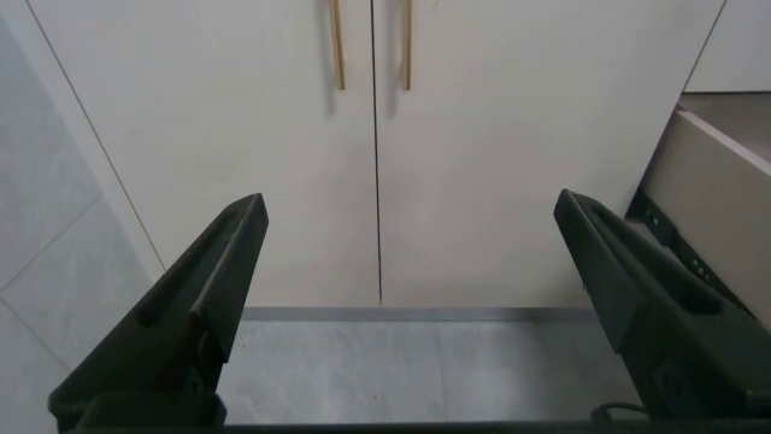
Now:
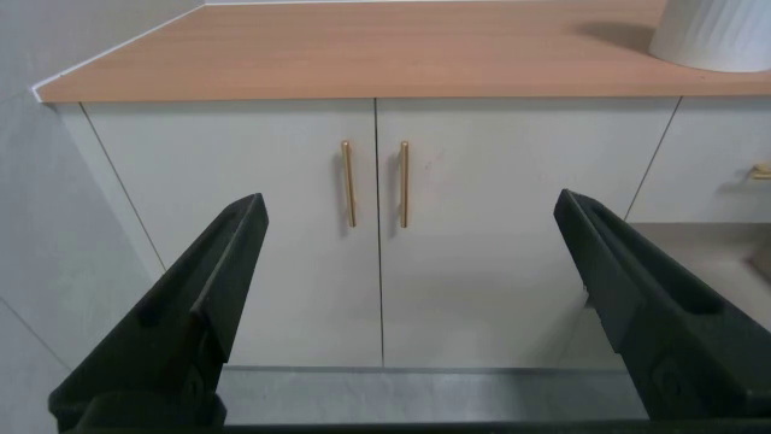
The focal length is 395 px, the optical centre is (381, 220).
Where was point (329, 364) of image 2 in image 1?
[317, 304]
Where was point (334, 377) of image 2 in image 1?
[324, 325]
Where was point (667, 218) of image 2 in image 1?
[735, 87]
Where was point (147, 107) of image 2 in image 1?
out of view
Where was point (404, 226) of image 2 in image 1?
[406, 90]
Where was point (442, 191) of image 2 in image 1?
[454, 41]
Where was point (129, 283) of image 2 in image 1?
[68, 177]
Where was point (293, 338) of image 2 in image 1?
[274, 266]
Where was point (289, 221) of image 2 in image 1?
[264, 90]
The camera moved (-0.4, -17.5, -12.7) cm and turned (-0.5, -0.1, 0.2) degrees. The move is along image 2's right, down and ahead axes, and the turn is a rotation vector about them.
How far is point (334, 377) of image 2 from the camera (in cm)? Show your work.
Same point in image 1: (324, 325)
Lens distortion: small
Without the rotation = (324, 325) rotated by (0.5, 0.1, -0.2) degrees = (325, 321)
Parallax in y = 321 − 377 = -56 px
Pixels from centre = 321 − 220 = 101 px
Depth = (focal length × move down − pixels from centre × move ahead) / parallax = (395 × (-17.5) − 101 × (-12.7)) / (-56) = (-6912.5 − (-1282.7)) / (-56) = -5629.8 / (-56) = 100.5 cm
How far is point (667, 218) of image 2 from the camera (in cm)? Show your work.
Same point in image 1: (735, 87)
Lens distortion: small
Without the rotation = (735, 87) rotated by (0.5, 0.1, -0.2) degrees = (737, 82)
Parallax in y = 82 − 218 = -136 px
Pixels from centre = 82 − 220 = -138 px
Depth = (focal length × move down − pixels from centre × move ahead) / parallax = (395 × (-17.5) − (-138) × (-12.7)) / (-136) = (-6912.5 − 1752.6) / (-136) = -8665.1 / (-136) = 63.7 cm
